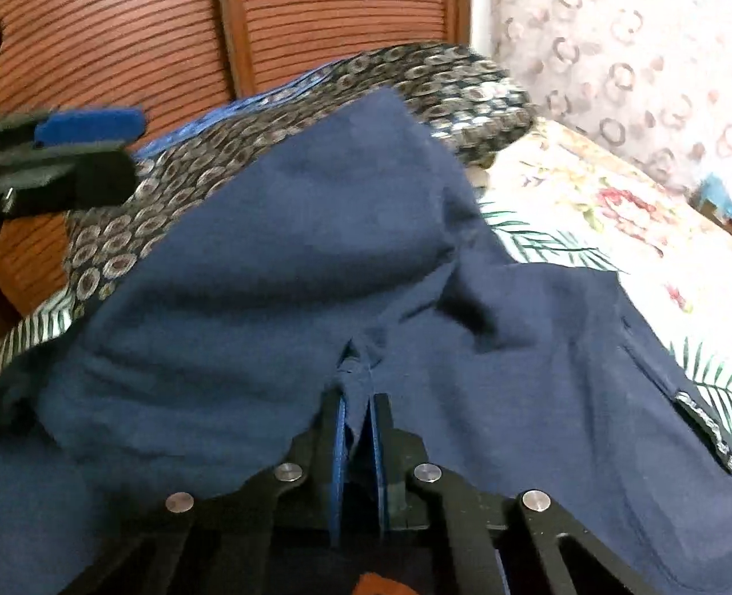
Work out how far the spot at x=111, y=486 is from the camera's viewpoint.
=> 93 millimetres
Are the camera and the spot at x=255, y=491 separated by more than 110 millimetres? Reply YES or NO.
=> NO
The navy T-shirt @ x=336, y=245 to the spot at x=437, y=169, how far?
=> 74 millimetres
Would you say the navy T-shirt @ x=336, y=245 lies more than 200 millimetres from where the camera is? Reply YES or NO.
=> NO
What's the z-distance of the spot at x=437, y=169 from the camera?
=> 168 millimetres
From where this photo was taken, how far away is the spot at x=238, y=505?
=> 62 millimetres
How far is the spot at x=255, y=491 away from the spot at x=338, y=262?
=> 86 millimetres
